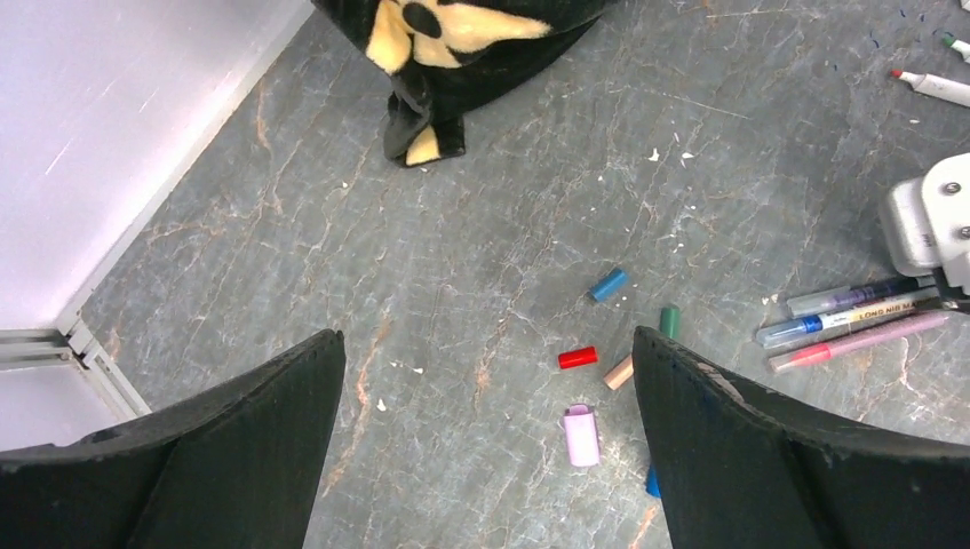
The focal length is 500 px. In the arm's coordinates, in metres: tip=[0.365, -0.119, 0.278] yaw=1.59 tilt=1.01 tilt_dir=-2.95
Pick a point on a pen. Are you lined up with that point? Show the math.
Pen: at (786, 332)
Going straight down, the gripper lands at: (574, 332)
Error right in the picture ≈ 0.155 m
Error up in the picture ≈ 0.000 m
Picture right, in the arm's axes = (cos(yaw), sin(yaw)) = (cos(1.59), sin(1.59)) = (-0.019, 1.000)
Picture up, in the arm's axes = (-sin(yaw), cos(yaw)) = (-1.000, -0.019)
Move = error right * picture right + error up * picture up = 0.155 * (-0.019, 1.000) + 0.000 * (-1.000, -0.019) = (-0.003, 0.155) m
Target = tip + move = (0.365, -0.119) + (-0.003, 0.155) = (0.362, 0.036) m
Distance to move = sqrt((-0.003)^2 + 0.155^2) = 0.155 m
Lined up (within 0.02 m)? 0.155 >= 0.02, so no
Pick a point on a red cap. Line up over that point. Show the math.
Red cap: at (580, 357)
Going straight down, the gripper lands at: (574, 332)
Error right in the picture ≈ 0.006 m
Error up in the picture ≈ -0.020 m
Picture right, in the arm's axes = (cos(yaw), sin(yaw)) = (cos(1.59), sin(1.59)) = (-0.019, 1.000)
Picture up, in the arm's axes = (-sin(yaw), cos(yaw)) = (-1.000, -0.019)
Move = error right * picture right + error up * picture up = 0.006 * (-0.019, 1.000) + (-0.020) * (-1.000, -0.019) = (0.020, 0.006) m
Target = tip + move = (0.365, -0.119) + (0.020, 0.006) = (0.385, -0.113) m
Distance to move = sqrt(0.020^2 + 0.006^2) = 0.021 m
Lined up already (within 0.02 m)? 0.021 >= 0.02, so no
